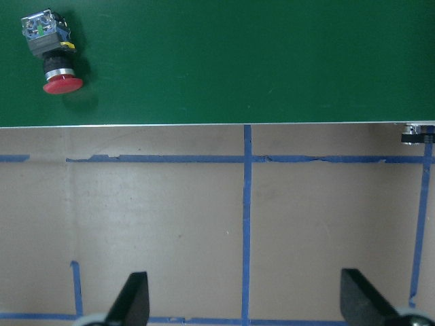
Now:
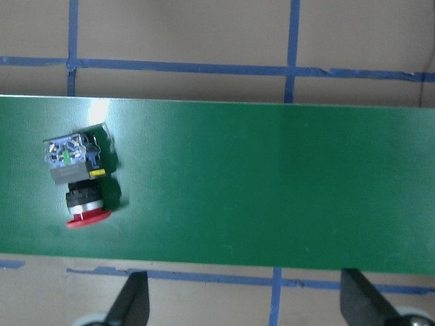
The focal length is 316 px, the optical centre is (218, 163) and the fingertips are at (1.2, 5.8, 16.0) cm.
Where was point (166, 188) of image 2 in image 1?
[127, 62]
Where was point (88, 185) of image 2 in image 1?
[60, 54]
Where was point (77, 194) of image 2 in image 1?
[51, 60]
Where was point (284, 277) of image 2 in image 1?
[254, 154]
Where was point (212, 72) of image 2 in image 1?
out of view
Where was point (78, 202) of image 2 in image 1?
[52, 67]
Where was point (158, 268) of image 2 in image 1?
[146, 153]
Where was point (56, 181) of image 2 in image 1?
[34, 53]
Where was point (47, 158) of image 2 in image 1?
[24, 33]
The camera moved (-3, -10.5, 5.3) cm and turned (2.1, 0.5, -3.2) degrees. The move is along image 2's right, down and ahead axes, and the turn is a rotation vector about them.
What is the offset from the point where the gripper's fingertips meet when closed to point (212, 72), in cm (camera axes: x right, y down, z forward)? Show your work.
Same point in image 1: out of view, so can't triangulate
Depth by eye ≈ 34.8 cm
Right of the camera = (x - centre x) · depth / focal length = (212 - 218) · 34.8 / 316 = -0.7 cm
Down from the camera = (y - centre y) · depth / focal length = (72 - 163) · 34.8 / 316 = -10.0 cm
From the fingertips = (right, down, depth) - fingertips = (-0.7, -10.0, 34.8) - (1.2, 5.8, 16.0) = (-1.9, -15.8, 18.8) cm
Would closing now pinch that exact spot? no
